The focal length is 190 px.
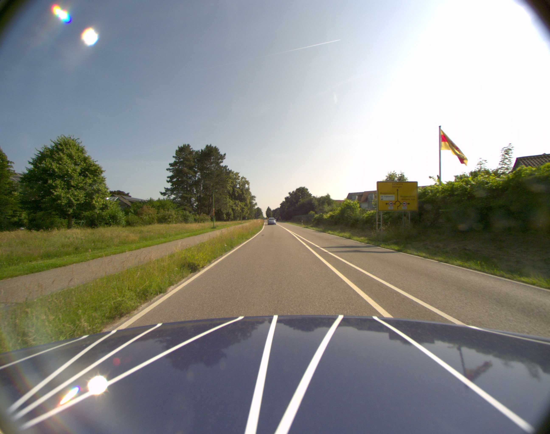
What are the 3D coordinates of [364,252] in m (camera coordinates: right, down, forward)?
(4.31, 1.62, 9.41)

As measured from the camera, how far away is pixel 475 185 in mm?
9477

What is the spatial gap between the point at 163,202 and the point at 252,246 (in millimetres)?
33833

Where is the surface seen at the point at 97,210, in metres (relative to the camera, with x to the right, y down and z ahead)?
(-14.54, -0.73, 15.74)

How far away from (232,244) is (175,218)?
23.3 meters

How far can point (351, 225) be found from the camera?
19475 millimetres

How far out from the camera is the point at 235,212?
68910 millimetres

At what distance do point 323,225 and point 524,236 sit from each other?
69.7 ft

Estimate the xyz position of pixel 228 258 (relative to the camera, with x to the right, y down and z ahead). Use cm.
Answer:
(-206, 167, 832)

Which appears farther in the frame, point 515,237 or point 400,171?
point 400,171

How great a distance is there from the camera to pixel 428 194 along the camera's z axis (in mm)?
11984

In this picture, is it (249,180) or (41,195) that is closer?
(41,195)

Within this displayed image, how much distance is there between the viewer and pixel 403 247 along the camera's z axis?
10389 mm

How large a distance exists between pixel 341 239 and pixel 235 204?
5649cm

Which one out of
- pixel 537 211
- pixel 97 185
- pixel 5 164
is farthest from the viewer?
pixel 5 164

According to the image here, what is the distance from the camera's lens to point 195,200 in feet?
161

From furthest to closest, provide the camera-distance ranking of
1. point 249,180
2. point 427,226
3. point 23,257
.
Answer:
1. point 249,180
2. point 427,226
3. point 23,257

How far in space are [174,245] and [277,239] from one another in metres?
7.04

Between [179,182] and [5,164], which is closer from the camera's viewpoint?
[5,164]

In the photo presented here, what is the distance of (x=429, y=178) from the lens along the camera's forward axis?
67.8 feet

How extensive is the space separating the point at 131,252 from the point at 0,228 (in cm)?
1500

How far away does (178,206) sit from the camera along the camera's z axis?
41.6 m

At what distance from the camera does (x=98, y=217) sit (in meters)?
19.1
